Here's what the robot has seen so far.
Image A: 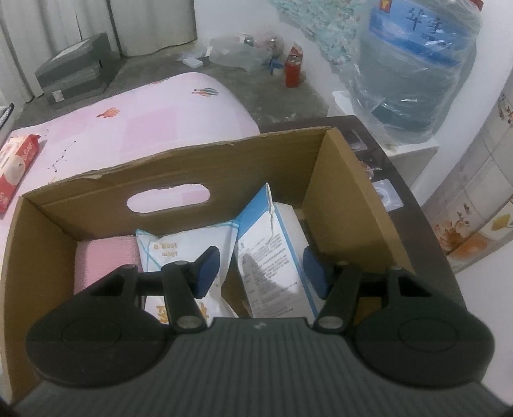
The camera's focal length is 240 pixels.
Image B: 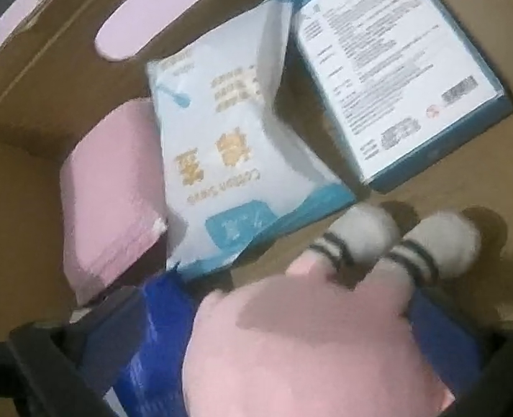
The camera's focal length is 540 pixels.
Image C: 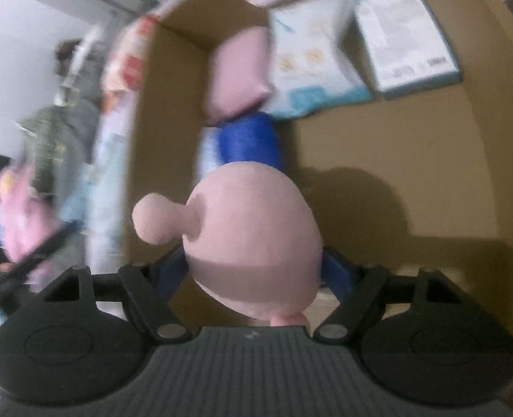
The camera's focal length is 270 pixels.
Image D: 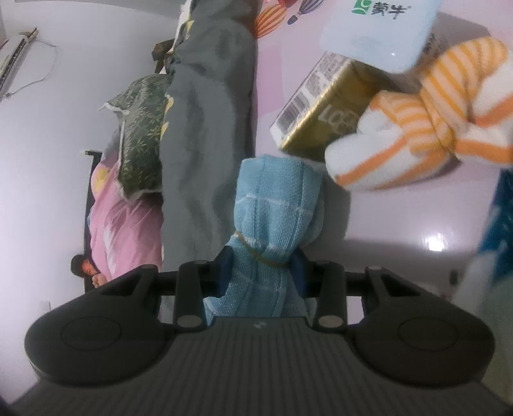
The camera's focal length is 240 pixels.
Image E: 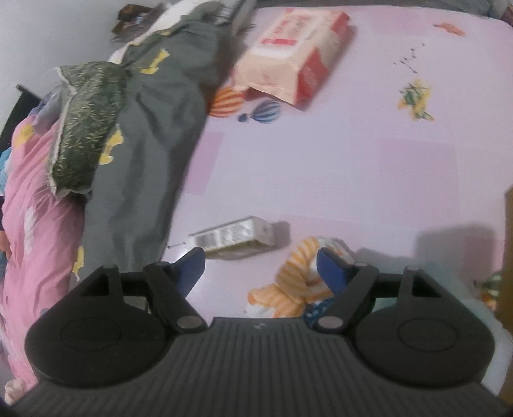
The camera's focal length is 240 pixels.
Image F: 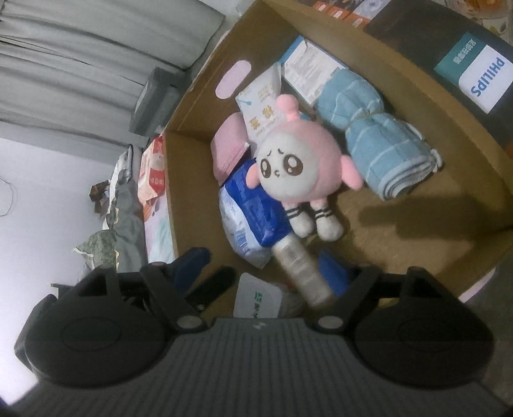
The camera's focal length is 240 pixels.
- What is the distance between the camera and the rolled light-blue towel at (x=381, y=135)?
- 18.6 centimetres
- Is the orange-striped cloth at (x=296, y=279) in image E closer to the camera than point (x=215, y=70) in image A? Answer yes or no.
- Yes
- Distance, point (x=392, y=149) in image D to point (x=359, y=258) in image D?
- 7.5 centimetres
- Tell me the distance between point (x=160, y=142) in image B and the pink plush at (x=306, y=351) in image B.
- 18.4 centimetres
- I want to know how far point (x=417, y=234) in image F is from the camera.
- 18.5 centimetres
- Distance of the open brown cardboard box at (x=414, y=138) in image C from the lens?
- 18.6 centimetres
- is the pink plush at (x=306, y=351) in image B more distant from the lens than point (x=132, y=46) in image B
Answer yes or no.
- No
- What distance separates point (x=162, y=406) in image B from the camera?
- 23.2 centimetres
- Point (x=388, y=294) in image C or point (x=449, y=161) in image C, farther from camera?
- Point (x=449, y=161) in image C
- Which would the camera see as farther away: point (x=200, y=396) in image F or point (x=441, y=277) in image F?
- Point (x=441, y=277) in image F
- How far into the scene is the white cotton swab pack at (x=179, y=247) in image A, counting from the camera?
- 19.0 centimetres
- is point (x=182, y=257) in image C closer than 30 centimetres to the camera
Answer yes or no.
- Yes
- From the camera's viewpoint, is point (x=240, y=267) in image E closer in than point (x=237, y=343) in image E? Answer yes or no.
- No
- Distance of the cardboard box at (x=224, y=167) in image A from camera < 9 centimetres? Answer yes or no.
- No
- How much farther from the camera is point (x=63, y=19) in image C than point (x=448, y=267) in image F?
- 159.0 centimetres
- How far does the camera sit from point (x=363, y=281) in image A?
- 8.0 centimetres
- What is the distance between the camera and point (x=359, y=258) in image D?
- 14.2 centimetres
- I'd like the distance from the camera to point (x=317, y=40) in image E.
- 25.5 centimetres
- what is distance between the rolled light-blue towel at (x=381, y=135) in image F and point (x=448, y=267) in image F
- 13.3 centimetres
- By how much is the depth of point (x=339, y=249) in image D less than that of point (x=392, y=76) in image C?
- 2.3 centimetres
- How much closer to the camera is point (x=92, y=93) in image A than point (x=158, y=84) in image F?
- 37.4 centimetres
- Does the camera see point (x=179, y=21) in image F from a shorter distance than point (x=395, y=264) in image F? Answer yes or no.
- No
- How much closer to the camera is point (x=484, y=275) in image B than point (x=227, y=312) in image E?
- 4.0 centimetres
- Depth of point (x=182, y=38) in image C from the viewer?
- 28.4 centimetres
